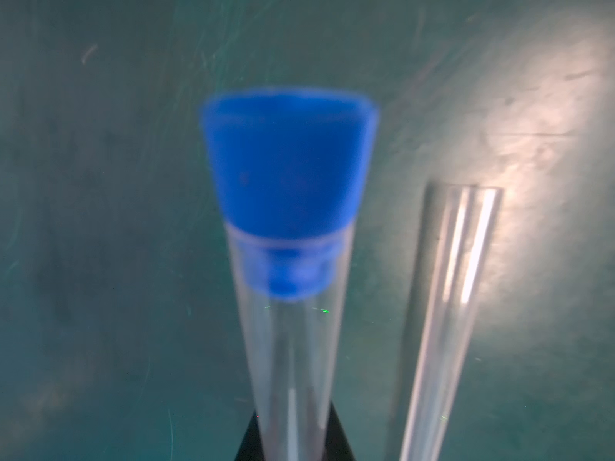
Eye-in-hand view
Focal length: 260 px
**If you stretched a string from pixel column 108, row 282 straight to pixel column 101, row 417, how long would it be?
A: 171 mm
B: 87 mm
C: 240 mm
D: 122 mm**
B

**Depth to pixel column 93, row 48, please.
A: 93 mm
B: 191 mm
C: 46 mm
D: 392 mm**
A

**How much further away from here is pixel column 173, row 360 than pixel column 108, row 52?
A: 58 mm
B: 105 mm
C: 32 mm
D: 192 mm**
C

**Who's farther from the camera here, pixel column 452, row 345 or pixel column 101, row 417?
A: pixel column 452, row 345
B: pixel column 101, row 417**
B

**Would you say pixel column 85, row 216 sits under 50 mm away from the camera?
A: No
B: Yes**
A

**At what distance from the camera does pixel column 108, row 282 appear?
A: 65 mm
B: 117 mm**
B

